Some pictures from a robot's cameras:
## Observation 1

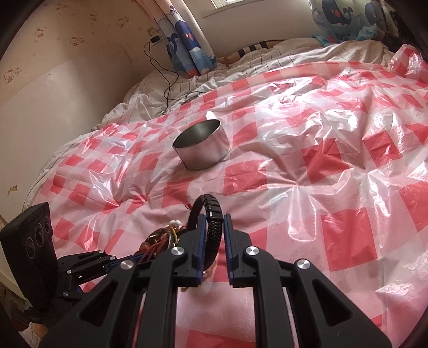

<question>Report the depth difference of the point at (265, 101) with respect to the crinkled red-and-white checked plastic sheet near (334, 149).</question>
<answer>19.8 cm</answer>
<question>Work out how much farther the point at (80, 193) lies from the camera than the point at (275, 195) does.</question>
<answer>14.3 cm</answer>
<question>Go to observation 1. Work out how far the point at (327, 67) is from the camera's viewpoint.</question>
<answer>33.7 cm</answer>
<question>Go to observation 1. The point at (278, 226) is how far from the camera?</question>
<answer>14.5 cm</answer>
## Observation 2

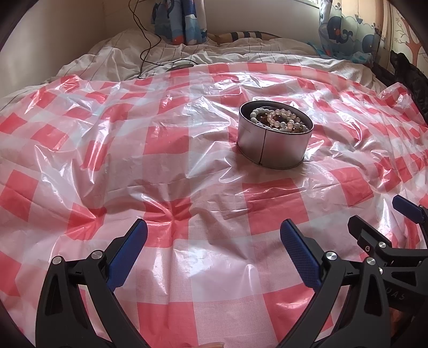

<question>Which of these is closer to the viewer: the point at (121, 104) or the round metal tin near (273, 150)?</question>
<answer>The round metal tin near (273, 150)</answer>
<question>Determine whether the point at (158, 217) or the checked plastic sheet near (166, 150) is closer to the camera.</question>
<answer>The point at (158, 217)</answer>
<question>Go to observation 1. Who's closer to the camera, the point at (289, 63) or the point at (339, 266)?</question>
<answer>The point at (339, 266)</answer>
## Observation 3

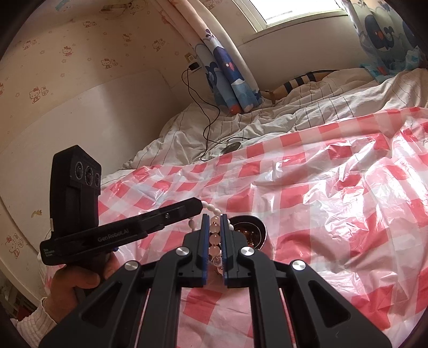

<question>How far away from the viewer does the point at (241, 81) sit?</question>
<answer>72.2 cm</answer>
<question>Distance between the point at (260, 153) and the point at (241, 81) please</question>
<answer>50.2 cm</answer>
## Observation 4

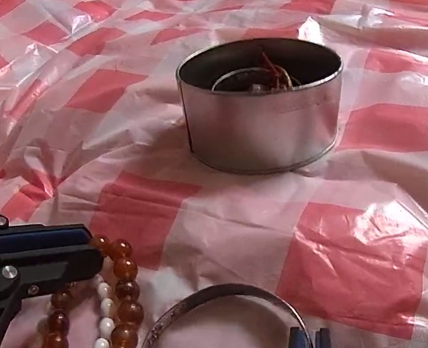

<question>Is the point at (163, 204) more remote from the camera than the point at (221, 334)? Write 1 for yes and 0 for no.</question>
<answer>1</answer>
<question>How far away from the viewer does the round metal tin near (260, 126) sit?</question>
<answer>18.1 cm</answer>
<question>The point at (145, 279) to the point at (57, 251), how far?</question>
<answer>4.2 cm</answer>
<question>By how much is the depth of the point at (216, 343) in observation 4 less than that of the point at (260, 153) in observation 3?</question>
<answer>33.6 cm</answer>
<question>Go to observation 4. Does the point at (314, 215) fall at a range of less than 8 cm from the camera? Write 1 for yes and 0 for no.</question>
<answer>0</answer>
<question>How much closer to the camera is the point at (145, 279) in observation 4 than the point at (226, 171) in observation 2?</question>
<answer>2.6 cm</answer>
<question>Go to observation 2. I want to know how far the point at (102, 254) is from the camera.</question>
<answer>6.4 cm</answer>
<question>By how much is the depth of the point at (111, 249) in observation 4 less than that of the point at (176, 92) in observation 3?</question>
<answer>93.6 cm</answer>
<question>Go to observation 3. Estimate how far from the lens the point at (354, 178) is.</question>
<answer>22.0 cm</answer>
